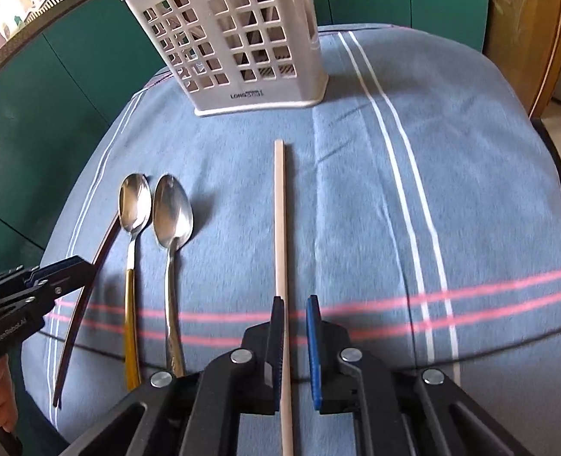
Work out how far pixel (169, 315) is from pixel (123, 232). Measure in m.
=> Best guess: 0.096 m.
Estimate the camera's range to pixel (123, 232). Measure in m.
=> That's 0.202 m.
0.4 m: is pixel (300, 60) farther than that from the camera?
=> nope
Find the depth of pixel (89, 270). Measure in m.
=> That's 0.179 m.
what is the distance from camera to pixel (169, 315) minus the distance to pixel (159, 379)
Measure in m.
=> Around 0.088 m, I think.
